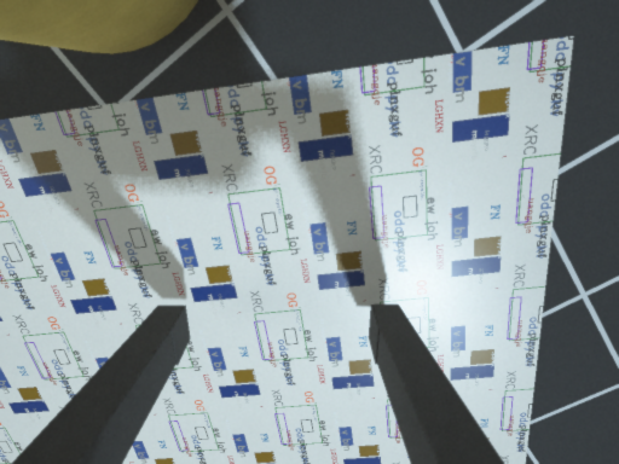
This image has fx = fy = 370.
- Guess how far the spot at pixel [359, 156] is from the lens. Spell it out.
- twelve centimetres
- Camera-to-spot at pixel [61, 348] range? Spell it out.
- sixteen centimetres
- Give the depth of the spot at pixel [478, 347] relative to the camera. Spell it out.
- fifteen centimetres
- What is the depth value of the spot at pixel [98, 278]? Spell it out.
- fifteen centimetres
